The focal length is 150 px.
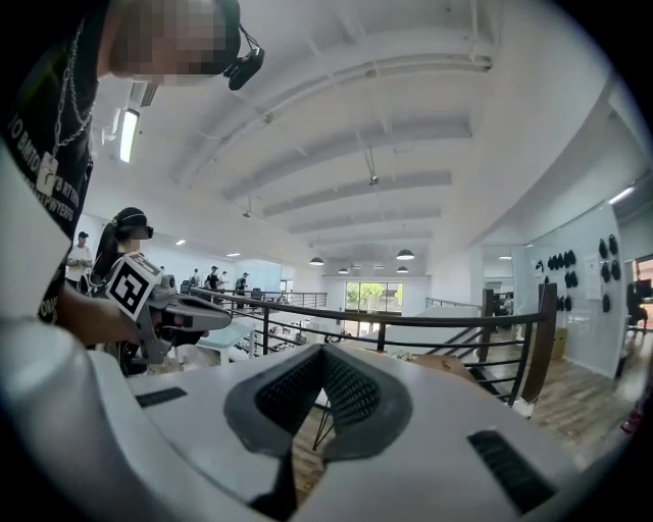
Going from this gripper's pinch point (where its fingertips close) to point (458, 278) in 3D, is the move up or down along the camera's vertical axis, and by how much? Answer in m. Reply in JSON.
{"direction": "down", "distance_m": 0.284}

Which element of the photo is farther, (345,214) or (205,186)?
(345,214)

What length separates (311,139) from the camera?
2232mm

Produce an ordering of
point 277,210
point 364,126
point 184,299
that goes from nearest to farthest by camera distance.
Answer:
1. point 184,299
2. point 364,126
3. point 277,210

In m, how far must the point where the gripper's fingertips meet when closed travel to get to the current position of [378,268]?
6.726

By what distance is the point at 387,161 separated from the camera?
8.835ft

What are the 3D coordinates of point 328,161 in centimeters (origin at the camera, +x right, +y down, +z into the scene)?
(2.9, -195.9, 255.9)

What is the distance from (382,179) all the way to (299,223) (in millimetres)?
3493

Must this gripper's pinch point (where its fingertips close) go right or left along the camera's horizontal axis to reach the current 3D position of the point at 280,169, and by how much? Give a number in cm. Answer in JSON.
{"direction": "left", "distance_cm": 97.9}

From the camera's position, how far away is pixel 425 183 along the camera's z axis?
2.976 meters

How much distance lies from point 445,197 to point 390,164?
204.0 centimetres

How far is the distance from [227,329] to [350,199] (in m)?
4.147

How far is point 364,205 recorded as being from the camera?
14.490 feet

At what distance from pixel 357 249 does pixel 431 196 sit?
366.1cm

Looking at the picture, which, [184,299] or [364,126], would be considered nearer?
[184,299]

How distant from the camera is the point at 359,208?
15.079ft

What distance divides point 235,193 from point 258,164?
51.29 inches

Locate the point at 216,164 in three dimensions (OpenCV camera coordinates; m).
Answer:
(-2.347, -2.177, 2.533)

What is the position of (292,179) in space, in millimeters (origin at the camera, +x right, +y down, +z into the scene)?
(-832, -2103, 3422)

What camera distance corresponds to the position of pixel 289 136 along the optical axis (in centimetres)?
213.8

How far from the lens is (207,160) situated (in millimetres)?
2080

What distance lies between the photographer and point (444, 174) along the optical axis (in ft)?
9.009

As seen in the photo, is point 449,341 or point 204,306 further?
point 449,341

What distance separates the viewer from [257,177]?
3172 mm

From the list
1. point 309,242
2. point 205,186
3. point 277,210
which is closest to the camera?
point 205,186

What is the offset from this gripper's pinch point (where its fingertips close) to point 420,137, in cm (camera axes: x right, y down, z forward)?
(148.3, -207.6, 165.9)

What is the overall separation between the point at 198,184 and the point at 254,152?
191.1cm
